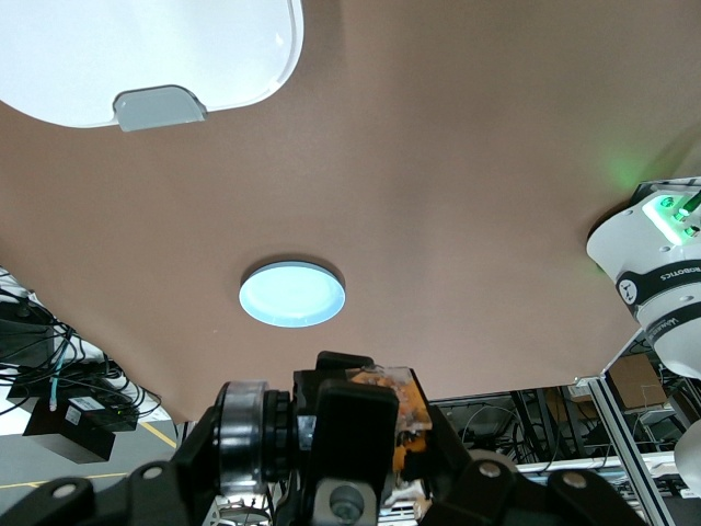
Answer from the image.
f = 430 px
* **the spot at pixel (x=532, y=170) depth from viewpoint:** 59.1 cm.
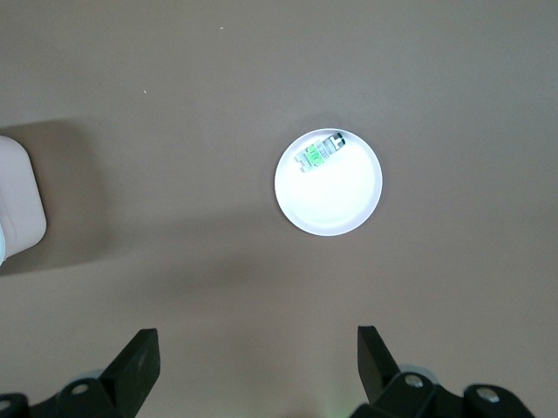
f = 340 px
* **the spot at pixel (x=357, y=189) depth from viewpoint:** 59.9 cm.
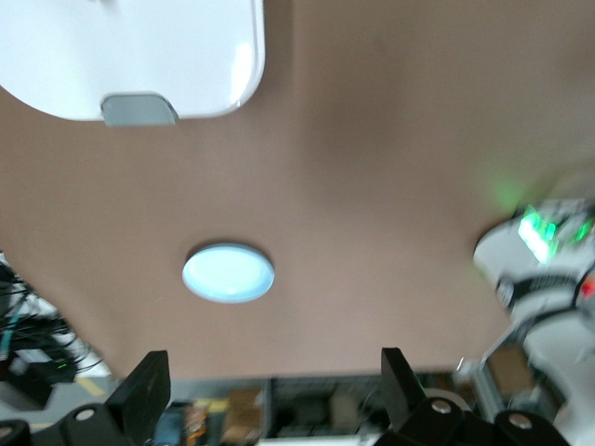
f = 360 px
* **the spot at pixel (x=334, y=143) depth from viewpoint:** 54.9 cm.
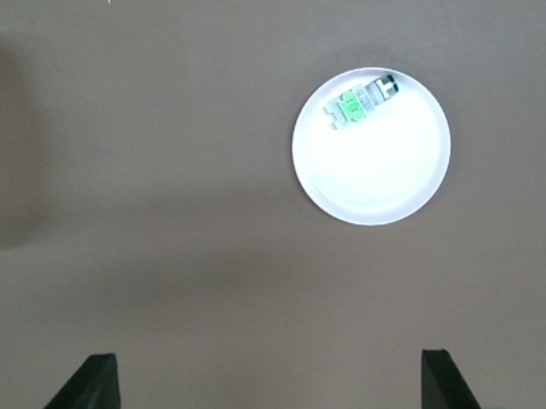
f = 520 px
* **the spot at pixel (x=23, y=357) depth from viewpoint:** 69.2 cm.
